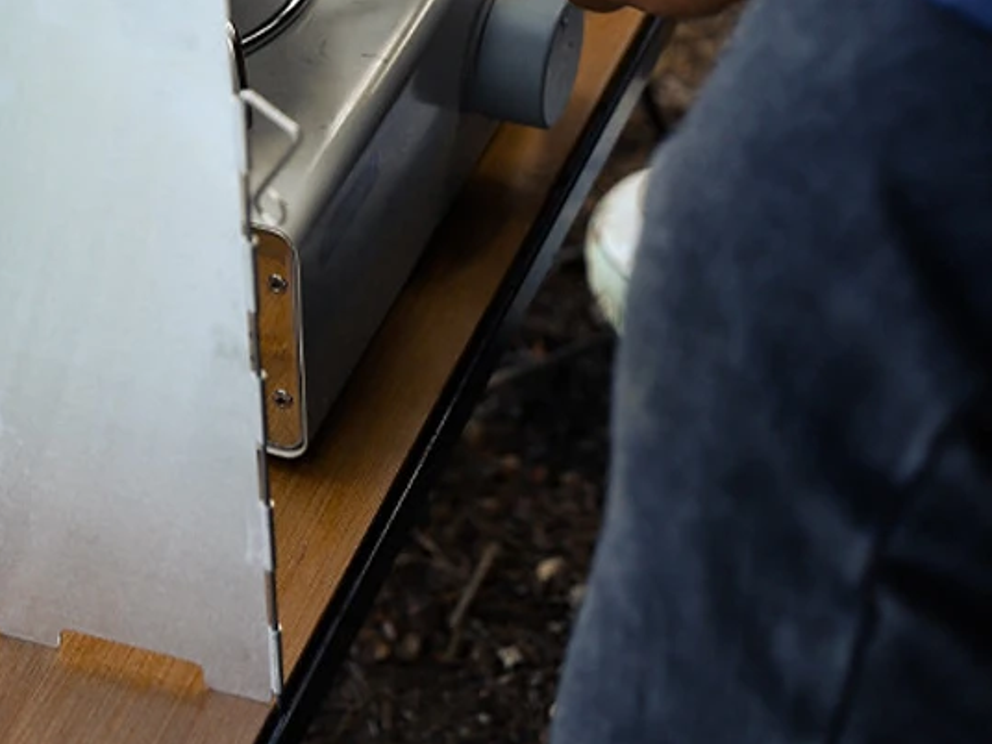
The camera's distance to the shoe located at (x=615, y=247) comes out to 1.58 meters.
